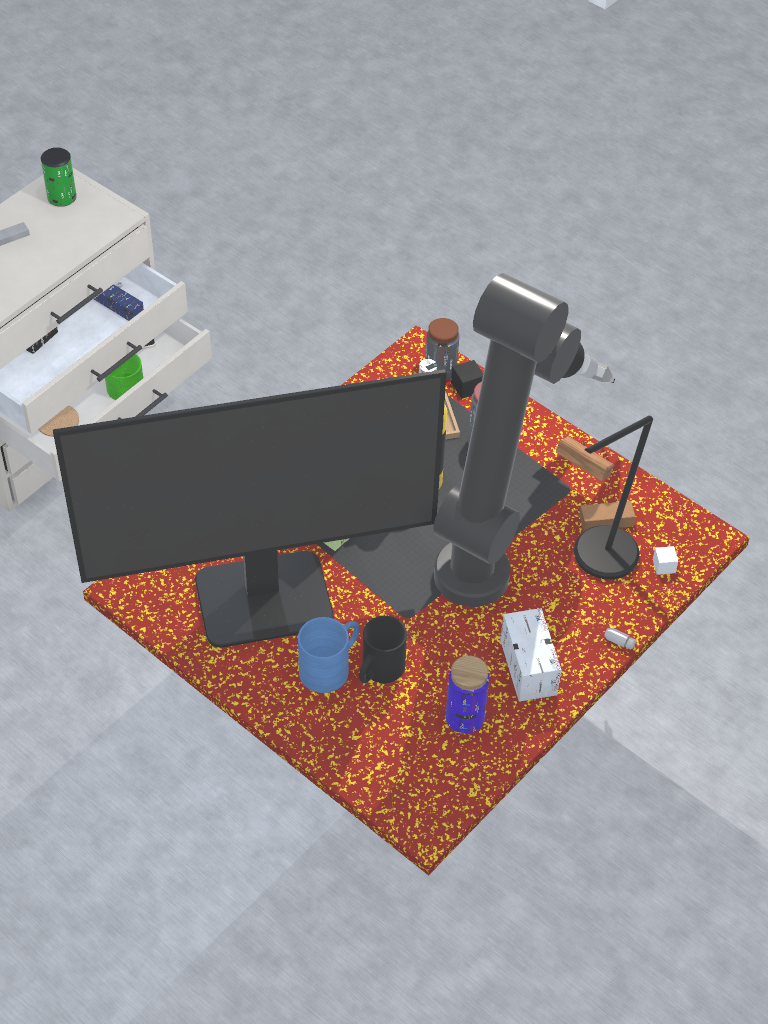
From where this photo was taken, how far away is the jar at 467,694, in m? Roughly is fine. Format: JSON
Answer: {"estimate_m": 2.8}
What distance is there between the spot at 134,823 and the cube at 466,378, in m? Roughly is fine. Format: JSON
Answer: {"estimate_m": 1.2}
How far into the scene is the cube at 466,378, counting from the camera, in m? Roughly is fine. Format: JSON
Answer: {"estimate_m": 3.3}
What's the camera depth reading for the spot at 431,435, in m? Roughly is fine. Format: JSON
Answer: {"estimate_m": 2.8}
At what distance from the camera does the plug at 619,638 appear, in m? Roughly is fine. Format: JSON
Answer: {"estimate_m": 3.0}
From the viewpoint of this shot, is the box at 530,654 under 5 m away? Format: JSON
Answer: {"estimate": true}
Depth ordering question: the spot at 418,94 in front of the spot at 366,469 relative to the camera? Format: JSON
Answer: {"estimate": false}
